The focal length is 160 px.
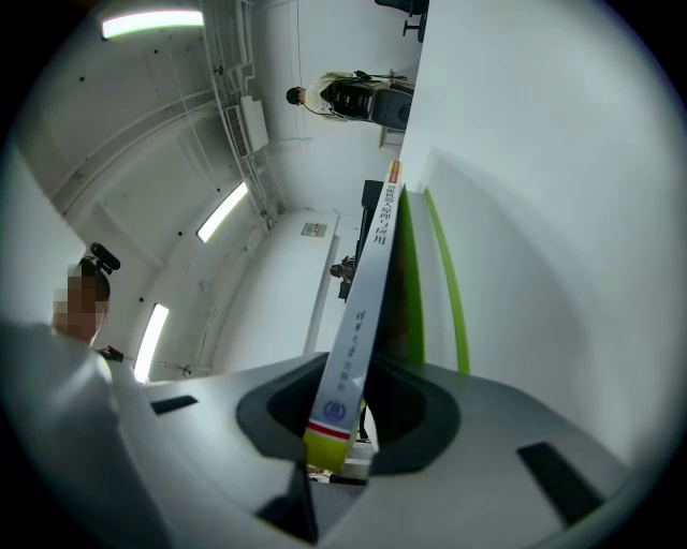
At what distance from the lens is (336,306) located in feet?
9.555

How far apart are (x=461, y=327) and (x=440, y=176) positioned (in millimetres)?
150

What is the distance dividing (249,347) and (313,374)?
3.025 m

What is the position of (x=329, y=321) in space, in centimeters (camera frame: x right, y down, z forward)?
(-37.5, 84.6, 276.0)

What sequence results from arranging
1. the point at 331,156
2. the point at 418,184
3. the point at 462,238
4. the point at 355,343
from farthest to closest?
the point at 331,156
the point at 418,184
the point at 462,238
the point at 355,343

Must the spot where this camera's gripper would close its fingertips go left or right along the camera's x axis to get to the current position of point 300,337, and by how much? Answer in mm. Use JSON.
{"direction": "left", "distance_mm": 823}

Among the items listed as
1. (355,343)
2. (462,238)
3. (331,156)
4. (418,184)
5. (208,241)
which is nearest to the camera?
(355,343)

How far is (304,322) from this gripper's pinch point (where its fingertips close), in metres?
2.763

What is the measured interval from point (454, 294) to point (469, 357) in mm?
45

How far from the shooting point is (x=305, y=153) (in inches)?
110.08

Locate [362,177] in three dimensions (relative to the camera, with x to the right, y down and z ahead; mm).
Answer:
(249, -2022, 3126)

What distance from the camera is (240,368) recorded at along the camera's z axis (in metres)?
2.115

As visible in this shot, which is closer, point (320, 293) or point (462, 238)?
point (462, 238)

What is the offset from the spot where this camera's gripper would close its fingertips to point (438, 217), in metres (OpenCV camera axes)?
(0.095, -0.109, 0.039)

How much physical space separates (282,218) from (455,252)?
4466mm

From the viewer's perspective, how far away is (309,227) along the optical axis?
3778 millimetres

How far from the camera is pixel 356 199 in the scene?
3630 mm

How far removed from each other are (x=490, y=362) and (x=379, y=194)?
0.377 m

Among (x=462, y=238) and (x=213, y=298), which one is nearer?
(x=462, y=238)

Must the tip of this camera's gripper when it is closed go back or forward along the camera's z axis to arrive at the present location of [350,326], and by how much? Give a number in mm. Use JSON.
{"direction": "back", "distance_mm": 23}

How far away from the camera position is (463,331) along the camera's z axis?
88mm

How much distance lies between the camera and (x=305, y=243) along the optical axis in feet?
11.508

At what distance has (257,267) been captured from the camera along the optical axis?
3111 mm

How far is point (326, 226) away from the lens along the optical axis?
12.540 ft

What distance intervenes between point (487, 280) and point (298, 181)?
4.130 metres

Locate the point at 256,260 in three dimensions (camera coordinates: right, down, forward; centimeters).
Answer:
(-197.9, -27.3, 310.8)

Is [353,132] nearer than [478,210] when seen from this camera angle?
No
